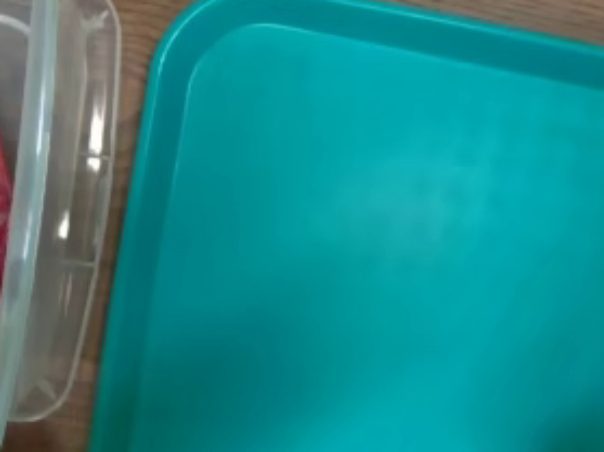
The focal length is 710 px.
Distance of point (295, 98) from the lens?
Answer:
31.6 centimeters
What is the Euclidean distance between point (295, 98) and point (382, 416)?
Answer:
15.0 centimeters
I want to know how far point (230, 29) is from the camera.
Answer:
31.3 centimeters
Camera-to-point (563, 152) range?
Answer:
32.6 centimeters
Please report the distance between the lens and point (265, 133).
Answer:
31.6 centimeters
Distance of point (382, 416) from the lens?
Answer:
32.0 centimeters
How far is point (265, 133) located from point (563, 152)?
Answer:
13.7 centimeters
